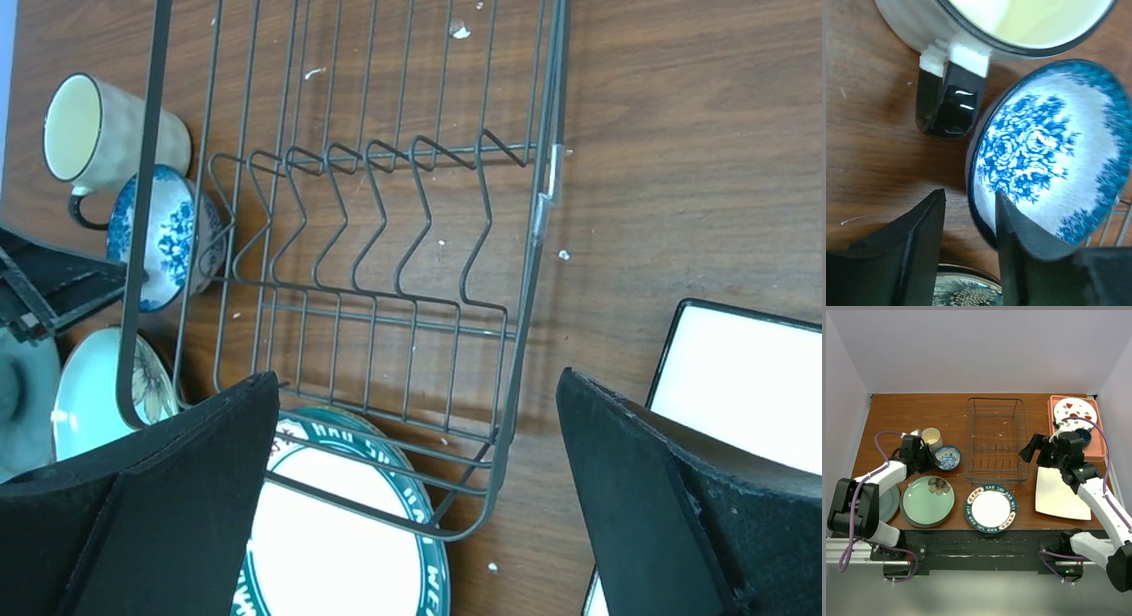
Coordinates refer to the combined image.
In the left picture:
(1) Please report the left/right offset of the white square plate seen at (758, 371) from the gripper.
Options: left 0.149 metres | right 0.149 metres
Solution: right 0.149 metres
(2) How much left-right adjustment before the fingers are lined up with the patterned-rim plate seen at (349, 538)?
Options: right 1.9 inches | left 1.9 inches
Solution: left 1.9 inches
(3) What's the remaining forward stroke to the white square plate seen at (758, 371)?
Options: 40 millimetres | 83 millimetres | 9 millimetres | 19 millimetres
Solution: 40 millimetres
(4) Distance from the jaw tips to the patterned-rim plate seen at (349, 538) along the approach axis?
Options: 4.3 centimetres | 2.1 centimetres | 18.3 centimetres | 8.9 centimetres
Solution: 2.1 centimetres
